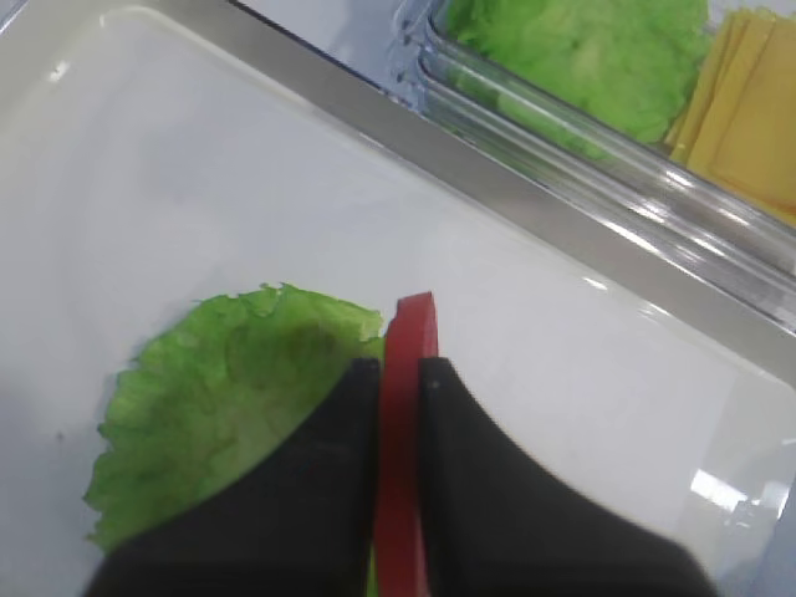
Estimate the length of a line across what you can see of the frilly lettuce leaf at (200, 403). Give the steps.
Actual size ≈ 10.1 cm
Endpoints: (85, 500), (329, 296)
Apparent size = √((329 - 85)² + (500 - 296)²) = 318 px
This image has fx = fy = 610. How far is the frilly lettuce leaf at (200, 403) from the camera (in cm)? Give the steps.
Depth = focal length × actual size / apparent size = 610 × 10.1 / 318 = 19.4 cm
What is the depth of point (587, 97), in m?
0.224
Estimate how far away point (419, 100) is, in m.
0.229
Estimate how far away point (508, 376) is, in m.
0.239
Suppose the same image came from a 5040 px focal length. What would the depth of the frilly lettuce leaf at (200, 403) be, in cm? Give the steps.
Depth = focal length × actual size / apparent size = 5040 × 10.1 / 318 = 160.1 cm
